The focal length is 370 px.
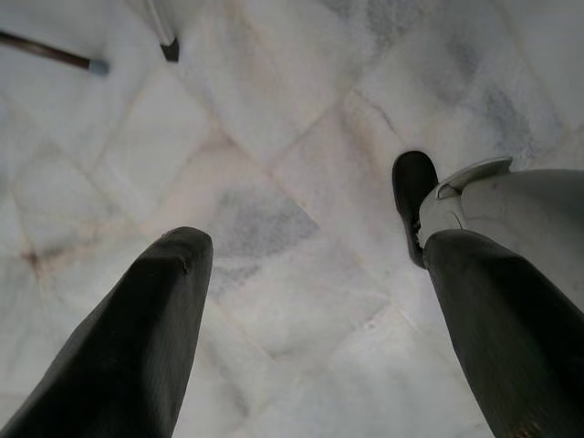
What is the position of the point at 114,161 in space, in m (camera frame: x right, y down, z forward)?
(-0.322, -0.105, 0.665)

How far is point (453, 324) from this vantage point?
8.7 cm

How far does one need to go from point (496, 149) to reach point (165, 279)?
2.033 ft

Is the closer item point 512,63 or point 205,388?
point 512,63

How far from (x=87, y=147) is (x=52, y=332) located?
15.21 inches

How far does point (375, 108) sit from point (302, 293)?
13.07 inches

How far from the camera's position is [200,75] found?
617 mm

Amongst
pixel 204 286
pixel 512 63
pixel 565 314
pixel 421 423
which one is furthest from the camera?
pixel 421 423

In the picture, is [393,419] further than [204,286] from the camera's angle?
Yes

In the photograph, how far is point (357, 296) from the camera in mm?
639

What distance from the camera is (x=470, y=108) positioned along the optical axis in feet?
1.870

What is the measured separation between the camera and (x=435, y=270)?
3.87 inches

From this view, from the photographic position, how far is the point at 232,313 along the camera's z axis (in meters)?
0.678

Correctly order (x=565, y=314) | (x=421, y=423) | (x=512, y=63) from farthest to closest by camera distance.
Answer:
1. (x=421, y=423)
2. (x=512, y=63)
3. (x=565, y=314)

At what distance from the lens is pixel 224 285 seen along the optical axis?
672 mm

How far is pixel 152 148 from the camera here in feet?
2.133

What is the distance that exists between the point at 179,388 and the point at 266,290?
595 mm

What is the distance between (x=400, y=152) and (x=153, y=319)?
0.580 meters

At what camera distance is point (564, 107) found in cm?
55.3

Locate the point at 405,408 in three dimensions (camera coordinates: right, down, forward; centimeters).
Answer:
(19.5, 33.3, 65.6)

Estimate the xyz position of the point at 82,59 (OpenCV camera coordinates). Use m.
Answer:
(-0.345, -0.260, 0.604)

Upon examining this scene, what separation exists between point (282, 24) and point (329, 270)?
16.05 inches

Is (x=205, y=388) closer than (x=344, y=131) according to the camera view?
No
